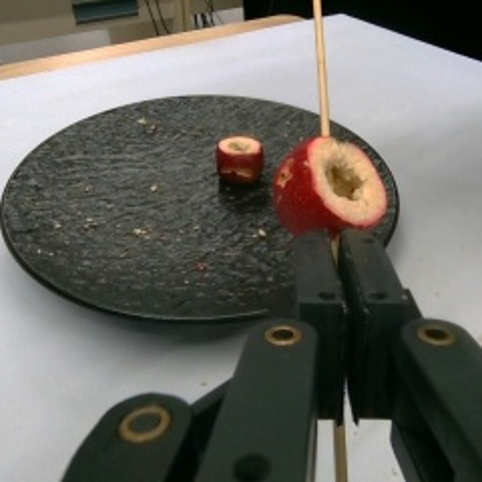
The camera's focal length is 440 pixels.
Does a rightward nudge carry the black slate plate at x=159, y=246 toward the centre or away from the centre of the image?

Toward the centre.

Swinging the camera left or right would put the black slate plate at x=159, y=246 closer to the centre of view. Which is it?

Left.

